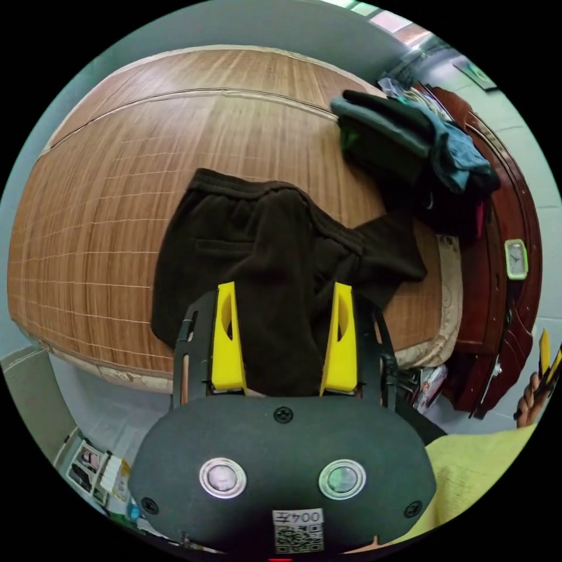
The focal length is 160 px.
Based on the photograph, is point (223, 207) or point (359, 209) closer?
point (223, 207)

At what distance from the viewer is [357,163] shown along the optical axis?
33.7cm

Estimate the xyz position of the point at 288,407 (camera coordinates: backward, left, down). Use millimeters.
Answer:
(-48, -2, 42)

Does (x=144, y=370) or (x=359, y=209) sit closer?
(x=144, y=370)

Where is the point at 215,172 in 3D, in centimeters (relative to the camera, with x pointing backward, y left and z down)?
(-24.6, 12.4, -20.8)

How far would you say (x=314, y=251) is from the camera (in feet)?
1.00

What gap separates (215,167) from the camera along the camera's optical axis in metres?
0.26

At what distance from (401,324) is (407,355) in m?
0.12

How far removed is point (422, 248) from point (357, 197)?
337mm

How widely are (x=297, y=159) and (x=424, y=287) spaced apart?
57.0 centimetres

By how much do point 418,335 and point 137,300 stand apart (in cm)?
79.1

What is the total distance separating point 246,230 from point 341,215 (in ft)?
0.71

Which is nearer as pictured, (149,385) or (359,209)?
(149,385)

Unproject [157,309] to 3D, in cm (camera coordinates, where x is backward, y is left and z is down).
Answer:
(-23.6, 21.8, 4.1)

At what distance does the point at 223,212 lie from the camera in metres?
0.25

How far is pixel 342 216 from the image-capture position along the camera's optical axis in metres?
0.34

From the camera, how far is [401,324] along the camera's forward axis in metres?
0.42

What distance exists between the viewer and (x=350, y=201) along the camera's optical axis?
34.6 cm

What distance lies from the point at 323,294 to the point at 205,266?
0.21 m

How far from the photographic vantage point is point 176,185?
0.25 meters

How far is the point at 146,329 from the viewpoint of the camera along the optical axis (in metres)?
0.24
